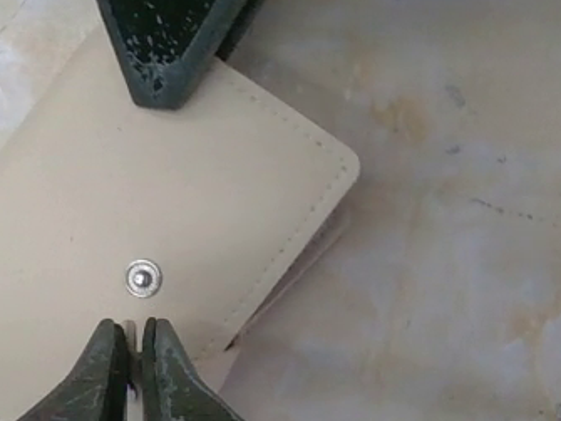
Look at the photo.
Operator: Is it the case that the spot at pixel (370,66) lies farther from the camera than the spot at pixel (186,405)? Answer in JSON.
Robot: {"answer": true}
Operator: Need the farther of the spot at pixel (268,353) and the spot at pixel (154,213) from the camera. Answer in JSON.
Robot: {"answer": "spot at pixel (268,353)"}
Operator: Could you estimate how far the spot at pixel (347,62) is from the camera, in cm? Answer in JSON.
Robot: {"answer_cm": 19.1}
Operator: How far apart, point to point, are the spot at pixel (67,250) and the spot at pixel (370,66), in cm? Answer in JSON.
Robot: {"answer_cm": 8.9}
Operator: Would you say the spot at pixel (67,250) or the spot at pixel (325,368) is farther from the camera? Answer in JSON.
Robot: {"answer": "spot at pixel (325,368)"}
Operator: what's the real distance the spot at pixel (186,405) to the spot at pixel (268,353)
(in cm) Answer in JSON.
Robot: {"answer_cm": 9.6}
